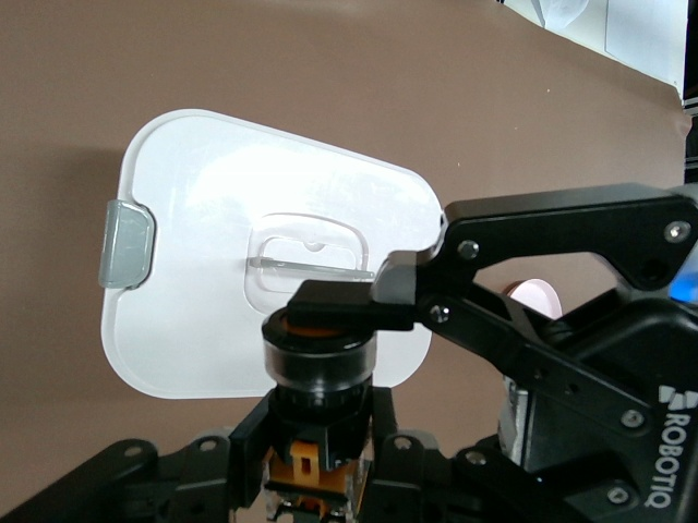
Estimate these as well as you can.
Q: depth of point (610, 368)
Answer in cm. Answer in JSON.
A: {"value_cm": 12.0}
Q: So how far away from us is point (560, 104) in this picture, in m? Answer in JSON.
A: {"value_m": 0.824}
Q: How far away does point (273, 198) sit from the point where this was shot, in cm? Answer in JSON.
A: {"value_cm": 36.8}
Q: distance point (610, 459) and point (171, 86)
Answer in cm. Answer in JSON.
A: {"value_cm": 50.6}
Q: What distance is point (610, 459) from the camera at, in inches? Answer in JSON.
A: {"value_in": 5.0}
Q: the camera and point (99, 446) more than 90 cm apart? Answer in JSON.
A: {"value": false}
